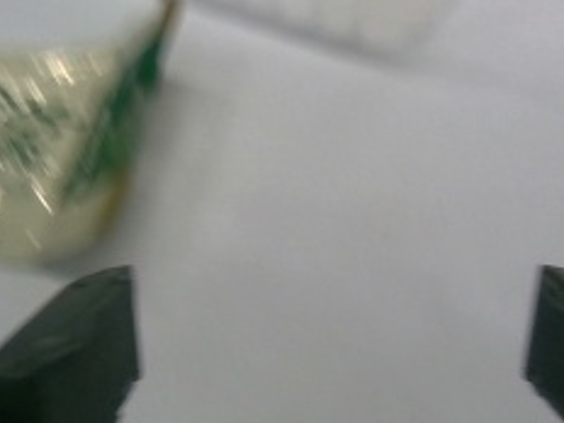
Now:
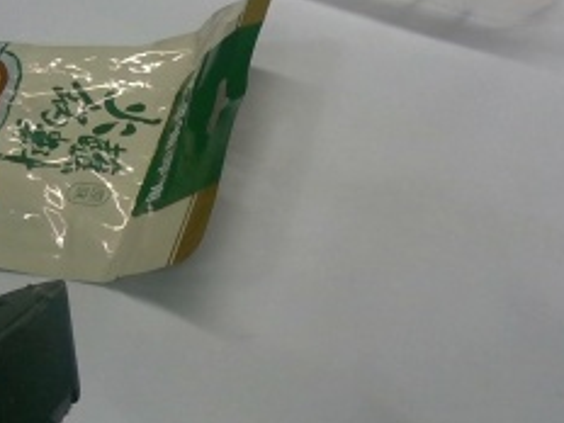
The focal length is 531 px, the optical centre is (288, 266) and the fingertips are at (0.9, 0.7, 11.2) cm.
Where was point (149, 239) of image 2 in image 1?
[72, 230]
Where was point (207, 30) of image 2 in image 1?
[129, 47]
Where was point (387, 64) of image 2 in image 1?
[288, 78]
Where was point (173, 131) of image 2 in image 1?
[98, 136]
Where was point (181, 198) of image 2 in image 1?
[100, 193]
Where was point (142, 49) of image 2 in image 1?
[67, 64]
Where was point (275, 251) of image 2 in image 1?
[188, 240]
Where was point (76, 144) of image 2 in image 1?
[3, 147]
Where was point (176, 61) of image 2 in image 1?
[101, 76]
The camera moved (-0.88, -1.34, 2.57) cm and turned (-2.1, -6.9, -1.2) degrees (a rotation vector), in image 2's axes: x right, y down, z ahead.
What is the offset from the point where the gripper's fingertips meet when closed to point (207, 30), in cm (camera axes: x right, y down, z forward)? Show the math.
Same point in image 1: (129, 47)
Lens distortion: small
Corrected for the turn = (129, 47) rotated by (2.1, 6.9, 1.2) degrees = (199, 28)
Disparity in x = 199 - 207 = -8 px, too small to triangulate
Estimated depth ≈ 23.2 cm
Right of the camera = (x - centre x) * depth / focal length = (207 - 288) * 23.2 / 531 = -3.5 cm
Down from the camera = (y - centre y) * depth / focal length = (30 - 266) * 23.2 / 531 = -10.3 cm
From the fingertips = (right, down, depth) - fingertips = (-3.5, -10.3, 23.2) - (0.9, 0.7, 11.2) = (-4.4, -11.0, 12.0) cm
Between the fingers? no
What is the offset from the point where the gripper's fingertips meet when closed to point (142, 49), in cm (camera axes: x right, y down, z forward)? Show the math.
Same point in image 1: (67, 64)
Lens distortion: small
Corrected for the turn = (67, 64) rotated by (2.1, 6.9, 1.2) degrees = (140, 46)
Disparity in y = 46 - 49 = -3 px, too small to triangulate
Estimated depth ≈ 24.3 cm
Right of the camera = (x - centre x) * depth / focal length = (142 - 288) * 24.3 / 531 = -6.7 cm
Down from the camera = (y - centre y) * depth / focal length = (49 - 266) * 24.3 / 531 = -9.9 cm
From the fingertips = (right, down, depth) - fingertips = (-6.7, -9.9, 24.3) - (0.9, 0.7, 11.2) = (-7.6, -10.6, 13.1) cm
Between the fingers? no
